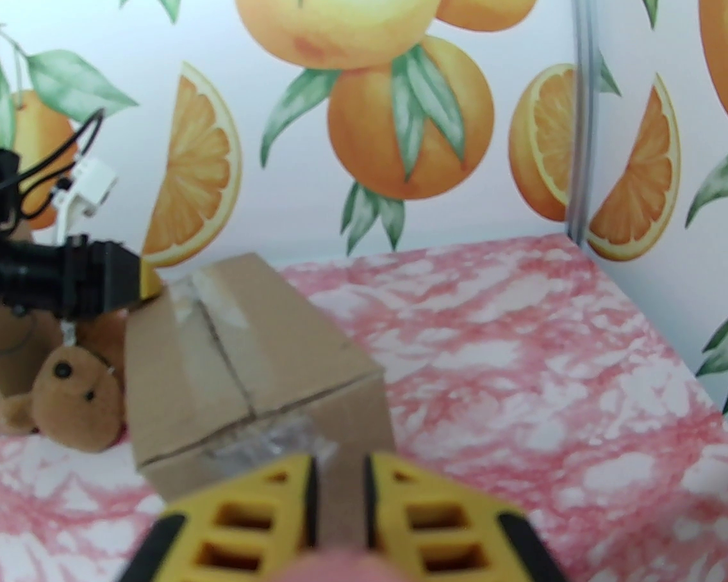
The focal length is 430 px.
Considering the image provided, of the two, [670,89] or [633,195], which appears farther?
[633,195]

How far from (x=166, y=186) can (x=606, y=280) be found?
0.73 meters

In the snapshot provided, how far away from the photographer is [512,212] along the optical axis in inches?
28.48

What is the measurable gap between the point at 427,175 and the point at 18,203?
58.5cm

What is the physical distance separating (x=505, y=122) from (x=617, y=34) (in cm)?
26.1

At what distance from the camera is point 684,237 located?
1.481 feet

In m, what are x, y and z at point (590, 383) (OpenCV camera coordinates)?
(0.259, 0.108, 0.426)

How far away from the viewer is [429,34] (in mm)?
549

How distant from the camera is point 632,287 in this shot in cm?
59.3

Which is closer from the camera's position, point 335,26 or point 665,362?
point 665,362

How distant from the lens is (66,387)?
13.20 inches

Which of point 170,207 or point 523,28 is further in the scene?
point 170,207

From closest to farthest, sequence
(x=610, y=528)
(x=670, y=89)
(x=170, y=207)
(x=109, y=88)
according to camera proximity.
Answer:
(x=610, y=528) → (x=670, y=89) → (x=109, y=88) → (x=170, y=207)

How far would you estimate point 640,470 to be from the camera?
12.41 inches

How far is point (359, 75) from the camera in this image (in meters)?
0.58

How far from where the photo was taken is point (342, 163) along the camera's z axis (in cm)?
65.2

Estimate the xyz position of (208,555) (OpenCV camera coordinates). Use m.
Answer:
(-0.023, 0.041, 0.052)

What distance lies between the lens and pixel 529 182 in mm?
696

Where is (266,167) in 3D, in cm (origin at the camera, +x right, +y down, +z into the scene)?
(-15.4, -19.5, 64.4)

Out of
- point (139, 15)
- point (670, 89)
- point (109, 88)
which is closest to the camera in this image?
point (670, 89)

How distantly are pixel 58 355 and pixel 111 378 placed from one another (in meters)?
0.07

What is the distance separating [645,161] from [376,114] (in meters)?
0.43

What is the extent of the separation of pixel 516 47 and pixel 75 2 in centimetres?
73.8
